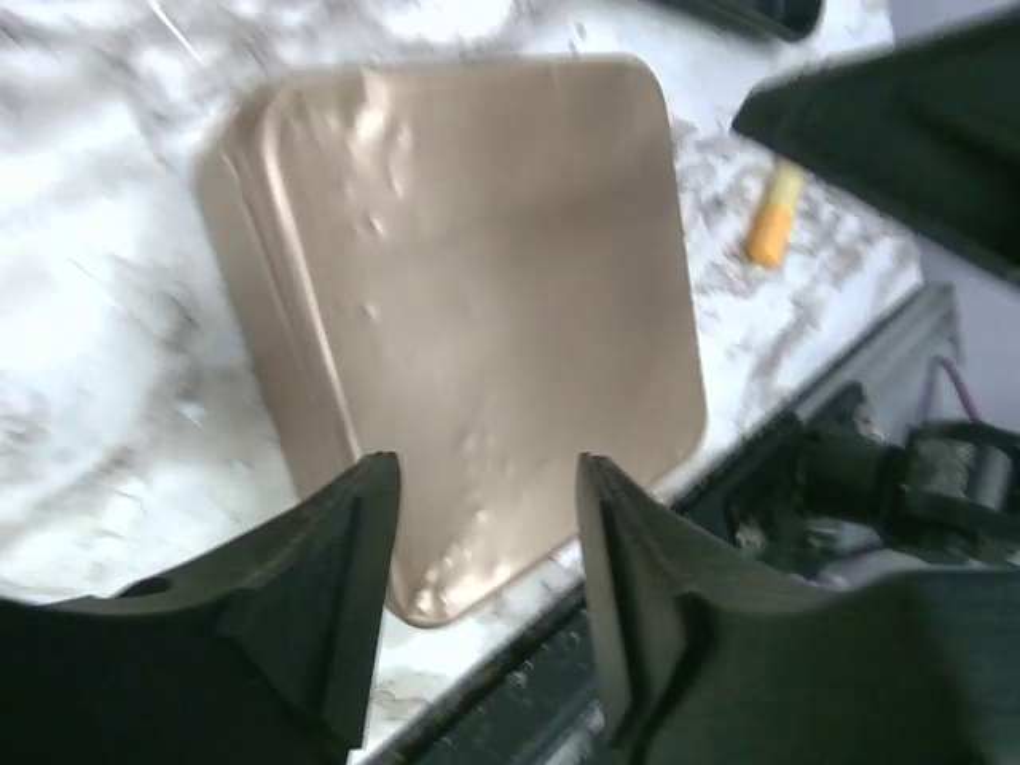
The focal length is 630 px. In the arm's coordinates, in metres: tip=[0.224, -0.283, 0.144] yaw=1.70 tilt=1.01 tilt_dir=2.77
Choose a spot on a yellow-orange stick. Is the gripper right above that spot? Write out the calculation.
Yellow-orange stick: pixel (773, 223)
Where the gripper would land: (376, 443)
Gap right in the picture ≈ 0.310 m
Gap up in the picture ≈ 0.120 m
Picture right, in the arm's axes = (cos(yaw), sin(yaw)) = (cos(1.70), sin(1.70)) = (-0.129, 0.992)
Picture up, in the arm's axes = (-sin(yaw), cos(yaw)) = (-0.992, -0.129)
Move = gap right · picture right + gap up · picture up = 0.310 · (-0.129, 0.992) + 0.120 · (-0.992, -0.129) = (-0.159, 0.292) m
New position = tip + move = (0.224, -0.283) + (-0.159, 0.292) = (0.065, 0.009) m
Distance to move = √((-0.159)² + 0.292²) = 0.332 m
Lined up (within 0.02 m)? 0.332 ≥ 0.02, so no
